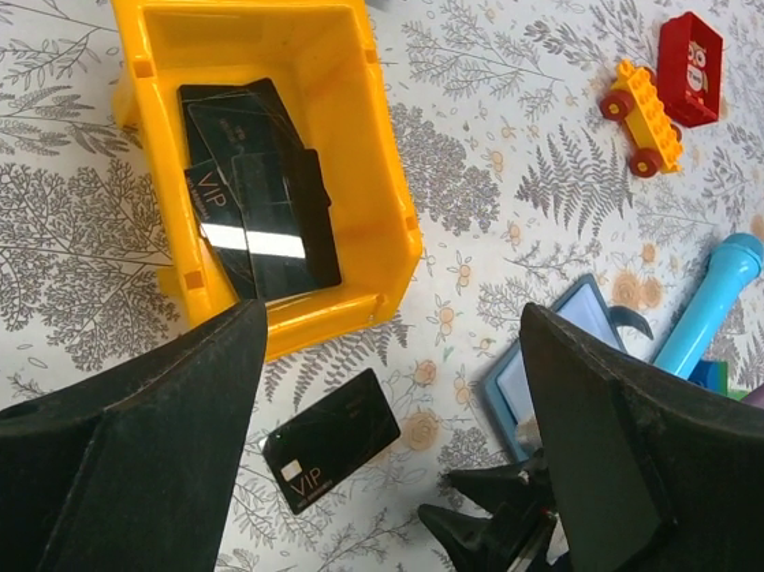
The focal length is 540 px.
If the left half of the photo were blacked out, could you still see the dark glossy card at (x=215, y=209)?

No.

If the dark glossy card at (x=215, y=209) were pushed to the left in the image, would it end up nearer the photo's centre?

No.

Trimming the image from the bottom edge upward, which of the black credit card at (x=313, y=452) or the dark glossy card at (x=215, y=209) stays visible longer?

The dark glossy card.

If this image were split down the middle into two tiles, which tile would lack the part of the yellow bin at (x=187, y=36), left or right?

Right.

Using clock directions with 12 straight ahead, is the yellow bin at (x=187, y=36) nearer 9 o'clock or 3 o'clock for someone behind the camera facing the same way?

9 o'clock.

